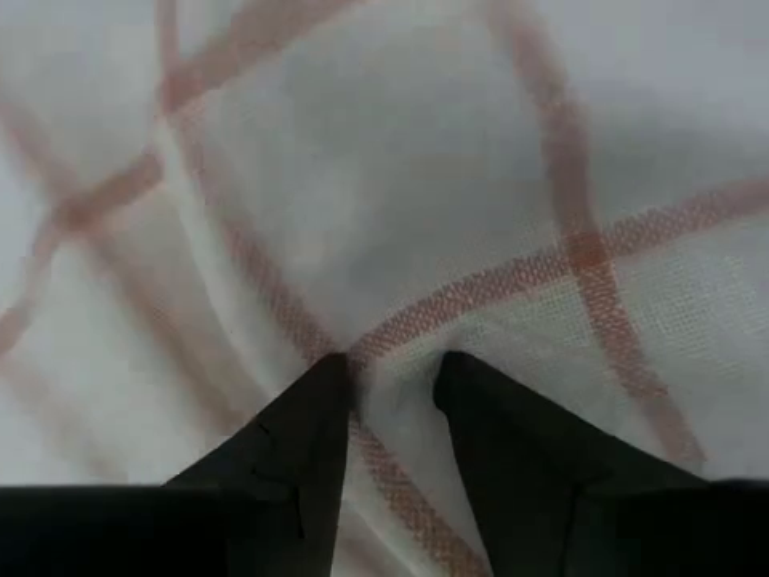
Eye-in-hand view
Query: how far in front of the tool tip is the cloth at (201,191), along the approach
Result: 0.9 cm
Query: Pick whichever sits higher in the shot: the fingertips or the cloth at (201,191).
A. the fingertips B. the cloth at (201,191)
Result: B
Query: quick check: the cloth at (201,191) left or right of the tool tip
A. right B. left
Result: B
